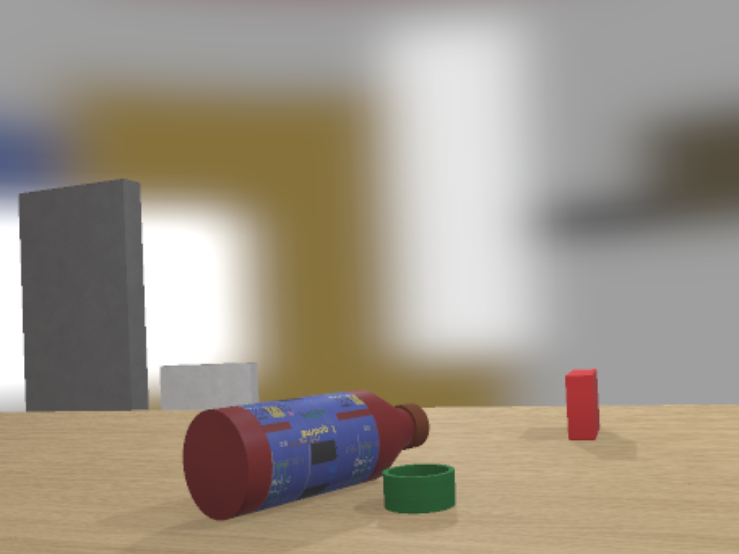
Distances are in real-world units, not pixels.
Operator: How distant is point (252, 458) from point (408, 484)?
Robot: approx. 8 centimetres
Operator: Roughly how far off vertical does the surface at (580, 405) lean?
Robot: approx. 0°
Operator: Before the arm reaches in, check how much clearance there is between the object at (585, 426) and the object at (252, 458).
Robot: approx. 15 centimetres
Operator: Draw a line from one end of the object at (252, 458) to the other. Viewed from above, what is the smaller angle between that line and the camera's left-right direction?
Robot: approx. 47°
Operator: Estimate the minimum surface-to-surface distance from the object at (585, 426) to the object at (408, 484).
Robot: approx. 21 centimetres
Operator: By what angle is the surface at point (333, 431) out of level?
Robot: approx. 68°
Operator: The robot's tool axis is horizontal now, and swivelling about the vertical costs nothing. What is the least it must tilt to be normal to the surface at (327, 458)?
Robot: approx. 7°
